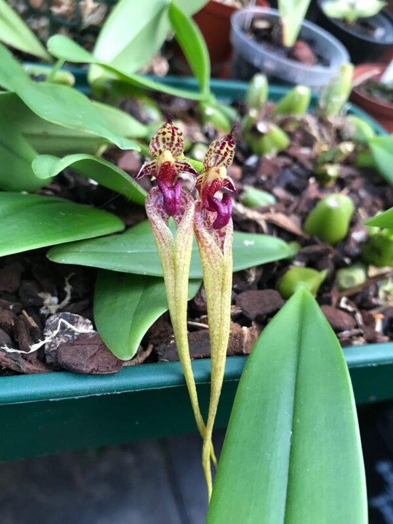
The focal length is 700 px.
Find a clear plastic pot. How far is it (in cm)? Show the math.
Location: (278, 59)
Opposite edges: (230, 38), (348, 61)
Apparent size = sqrt((348 - 230)^2 + (61 - 38)^2) = 120 px
Actual size: about 9.2 cm
Distance from the camera = focal length * actual size / apparent size = 700 * 9.2 / 120 = 53.7 cm
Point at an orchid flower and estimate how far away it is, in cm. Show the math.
Location: (215, 266)
Opposite edges: (209, 496), (217, 140)
Apparent size = sqrt((217 - 209)^2 + (496 - 140)^2) = 356 px
Actual size: about 14.3 cm
Distance from the camera = focal length * actual size / apparent size = 700 * 14.3 / 356 = 28.1 cm
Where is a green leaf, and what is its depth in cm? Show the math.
Location: (148, 260)
Opposite edges: (48, 254), (291, 250)
Apparent size = sqrt((291 - 48)^2 + (254 - 250)^2) = 243 px
Actual size: about 11.2 cm
Distance from the camera = focal length * actual size / apparent size = 700 * 11.2 / 243 = 32.3 cm
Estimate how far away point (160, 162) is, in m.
0.282
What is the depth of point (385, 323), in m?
0.382
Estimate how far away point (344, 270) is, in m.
0.388
